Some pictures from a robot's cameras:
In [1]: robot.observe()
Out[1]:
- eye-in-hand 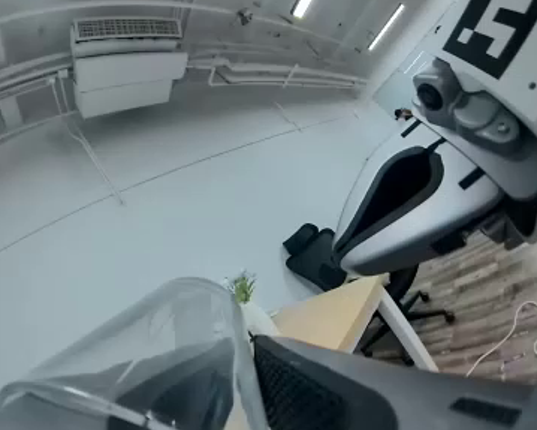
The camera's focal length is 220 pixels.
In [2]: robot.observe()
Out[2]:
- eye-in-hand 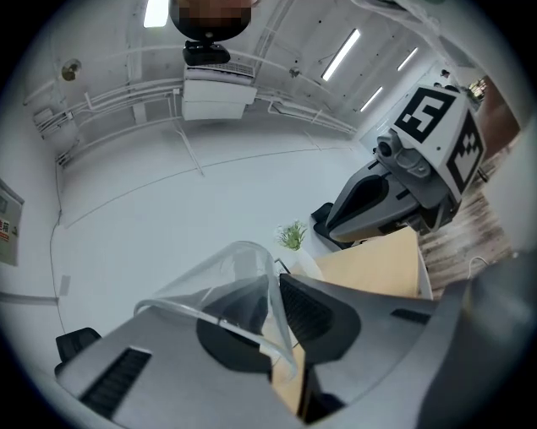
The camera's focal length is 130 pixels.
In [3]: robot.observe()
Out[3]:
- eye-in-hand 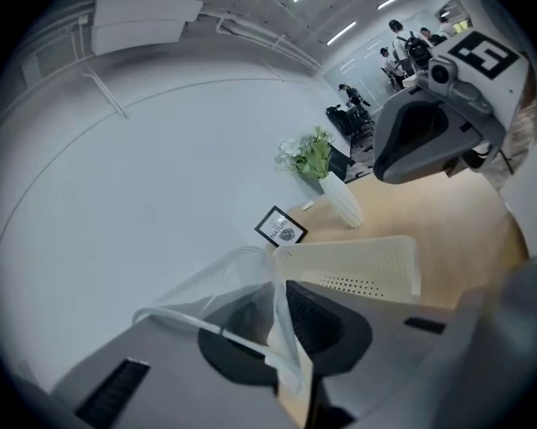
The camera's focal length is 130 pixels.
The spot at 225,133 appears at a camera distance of 3 ft.
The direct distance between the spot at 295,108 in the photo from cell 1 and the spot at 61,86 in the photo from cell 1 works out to 9 ft.
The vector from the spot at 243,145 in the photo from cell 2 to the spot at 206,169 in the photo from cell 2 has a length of 2 ft.
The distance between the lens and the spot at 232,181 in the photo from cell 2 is 4 ft.
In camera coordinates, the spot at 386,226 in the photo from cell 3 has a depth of 1 ft.
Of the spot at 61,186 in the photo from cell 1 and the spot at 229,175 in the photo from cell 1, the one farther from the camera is the spot at 229,175 in the photo from cell 1.
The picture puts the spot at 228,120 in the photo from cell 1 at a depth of 8 ft.
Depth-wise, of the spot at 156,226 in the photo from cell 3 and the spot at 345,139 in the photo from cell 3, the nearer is the spot at 156,226 in the photo from cell 3.
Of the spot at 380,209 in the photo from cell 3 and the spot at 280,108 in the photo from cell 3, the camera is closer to the spot at 380,209 in the photo from cell 3.
